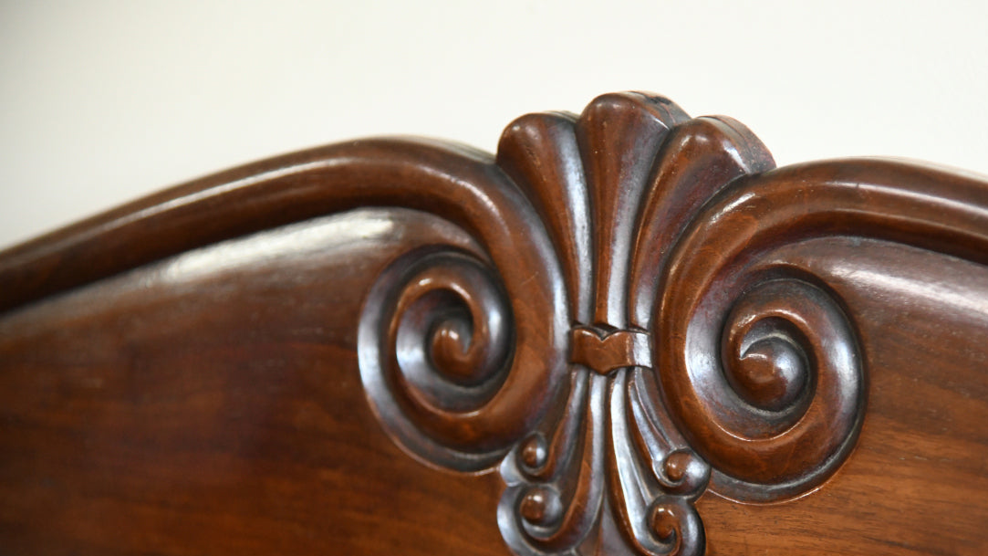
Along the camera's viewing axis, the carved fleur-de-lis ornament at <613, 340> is 52.5 cm out.
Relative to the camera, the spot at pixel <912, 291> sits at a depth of 48.7 cm.
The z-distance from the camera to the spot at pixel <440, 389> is 55.8 cm.
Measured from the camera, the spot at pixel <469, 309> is 54.9 cm away.
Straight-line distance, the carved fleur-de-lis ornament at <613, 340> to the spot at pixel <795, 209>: 8.9 cm.
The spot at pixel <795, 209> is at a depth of 49.5 cm.
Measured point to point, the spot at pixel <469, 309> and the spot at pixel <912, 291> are 18.3 cm apart.
